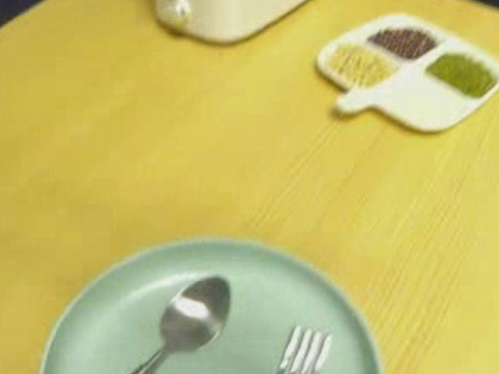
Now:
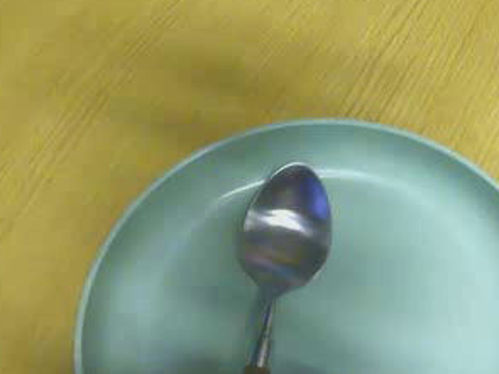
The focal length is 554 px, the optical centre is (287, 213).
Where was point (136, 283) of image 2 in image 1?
[84, 344]
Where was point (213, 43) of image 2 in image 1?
[157, 185]
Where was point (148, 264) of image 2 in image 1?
[93, 333]
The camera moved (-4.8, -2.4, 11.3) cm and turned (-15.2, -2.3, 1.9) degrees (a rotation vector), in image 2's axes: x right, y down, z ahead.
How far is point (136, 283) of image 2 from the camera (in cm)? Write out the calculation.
Same point in image 1: (84, 344)
Lens distortion: too large to triangulate
Estimated depth ≈ 22.5 cm
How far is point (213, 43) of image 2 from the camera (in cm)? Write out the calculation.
Same point in image 1: (157, 185)
Lens distortion: too large to triangulate
Estimated depth ≈ 30.3 cm
